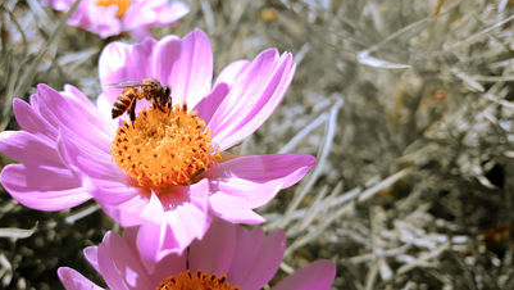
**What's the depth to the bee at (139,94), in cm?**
It's about 15 cm away.

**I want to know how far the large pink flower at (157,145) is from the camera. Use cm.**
About 15 cm from the camera.

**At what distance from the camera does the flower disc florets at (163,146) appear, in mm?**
Approximately 146 mm.

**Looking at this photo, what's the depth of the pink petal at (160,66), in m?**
That's 0.16 m.

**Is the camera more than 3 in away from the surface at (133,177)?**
yes

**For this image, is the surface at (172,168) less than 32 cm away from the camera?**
yes

